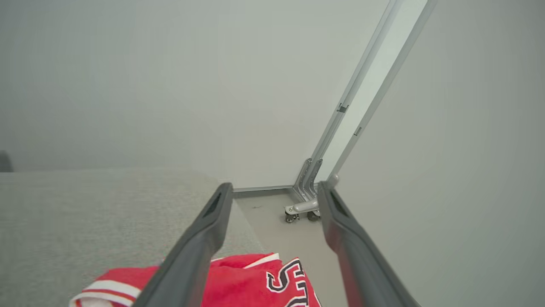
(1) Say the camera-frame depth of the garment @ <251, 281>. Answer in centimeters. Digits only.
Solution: 21.5
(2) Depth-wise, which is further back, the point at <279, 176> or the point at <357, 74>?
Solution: point at <279, 176>
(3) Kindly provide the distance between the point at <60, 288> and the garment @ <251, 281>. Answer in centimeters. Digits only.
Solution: 16.9
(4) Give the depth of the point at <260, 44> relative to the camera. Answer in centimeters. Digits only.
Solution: 56.2
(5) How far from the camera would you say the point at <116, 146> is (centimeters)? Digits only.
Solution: 55.2
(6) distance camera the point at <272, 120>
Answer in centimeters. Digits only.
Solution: 72.8
